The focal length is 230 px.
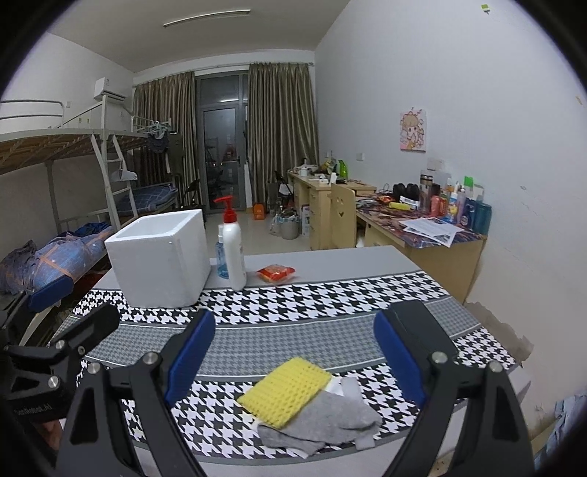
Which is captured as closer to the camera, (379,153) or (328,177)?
(379,153)

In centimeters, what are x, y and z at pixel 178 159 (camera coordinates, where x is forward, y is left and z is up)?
(308.5, 185.4, 146.3)

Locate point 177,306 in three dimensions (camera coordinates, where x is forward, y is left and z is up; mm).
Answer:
(402, 236, -115)

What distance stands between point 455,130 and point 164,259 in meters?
1.418

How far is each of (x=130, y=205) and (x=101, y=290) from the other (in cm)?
285.6

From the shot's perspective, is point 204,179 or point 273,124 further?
point 204,179

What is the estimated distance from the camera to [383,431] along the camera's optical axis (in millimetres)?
184

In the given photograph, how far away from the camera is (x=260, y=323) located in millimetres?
376

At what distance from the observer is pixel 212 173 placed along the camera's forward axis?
3656mm

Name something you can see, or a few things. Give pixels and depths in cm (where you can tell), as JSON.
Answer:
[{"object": "orange snack packet", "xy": [275, 273], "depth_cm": 49.0}, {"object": "yellow mesh sponge", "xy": [284, 392]}, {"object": "houndstooth cloth", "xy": [330, 293], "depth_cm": 45.6}, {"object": "white foam box", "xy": [159, 257], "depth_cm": 34.7}, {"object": "white pump bottle", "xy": [233, 252], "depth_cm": 43.5}, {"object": "grey sock", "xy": [326, 421], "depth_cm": 19.5}]

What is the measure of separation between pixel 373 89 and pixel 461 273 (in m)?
1.740

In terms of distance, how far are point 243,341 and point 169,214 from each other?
1.129 feet

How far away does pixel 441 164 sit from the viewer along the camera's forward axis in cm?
106.0

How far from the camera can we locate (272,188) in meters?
3.400

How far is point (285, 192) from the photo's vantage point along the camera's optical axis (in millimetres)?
3156

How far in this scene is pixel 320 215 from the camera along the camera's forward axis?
6.233ft

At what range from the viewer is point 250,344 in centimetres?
33.0

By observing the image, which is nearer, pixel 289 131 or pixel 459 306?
pixel 459 306
